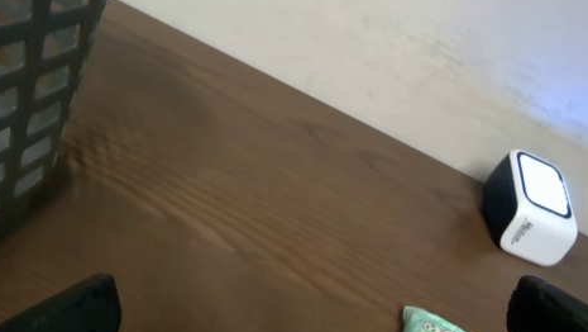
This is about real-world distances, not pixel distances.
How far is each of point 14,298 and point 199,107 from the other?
274 millimetres

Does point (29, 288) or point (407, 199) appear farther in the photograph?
point (407, 199)

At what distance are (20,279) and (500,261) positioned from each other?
456 mm

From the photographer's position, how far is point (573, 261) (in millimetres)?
536

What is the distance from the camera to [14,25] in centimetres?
15.3

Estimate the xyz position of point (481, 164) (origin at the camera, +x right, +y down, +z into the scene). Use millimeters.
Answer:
(283, -3, 607)

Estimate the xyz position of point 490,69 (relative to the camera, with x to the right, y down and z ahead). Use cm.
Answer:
(26.5, -13.1, 53.9)

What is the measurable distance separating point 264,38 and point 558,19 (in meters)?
0.386

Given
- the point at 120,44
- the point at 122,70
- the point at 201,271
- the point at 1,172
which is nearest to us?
the point at 1,172

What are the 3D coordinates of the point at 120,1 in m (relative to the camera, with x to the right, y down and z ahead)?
(-0.251, -0.238, 0.596)

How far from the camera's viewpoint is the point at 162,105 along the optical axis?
0.435 metres

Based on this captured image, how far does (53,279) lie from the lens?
24.9cm

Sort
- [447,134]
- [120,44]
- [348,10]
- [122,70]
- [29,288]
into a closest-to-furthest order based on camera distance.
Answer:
[29,288], [122,70], [120,44], [348,10], [447,134]

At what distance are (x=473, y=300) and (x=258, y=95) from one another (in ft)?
1.135

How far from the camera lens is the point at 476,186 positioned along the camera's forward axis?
0.595 m

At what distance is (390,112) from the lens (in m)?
0.599

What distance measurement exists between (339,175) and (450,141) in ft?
0.748

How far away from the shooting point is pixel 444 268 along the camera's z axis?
41.4cm

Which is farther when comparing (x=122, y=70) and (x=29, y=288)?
(x=122, y=70)

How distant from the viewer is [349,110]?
0.612 meters

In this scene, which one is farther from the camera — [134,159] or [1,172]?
[134,159]

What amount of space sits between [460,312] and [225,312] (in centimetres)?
22.2

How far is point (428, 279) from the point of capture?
39.0 cm
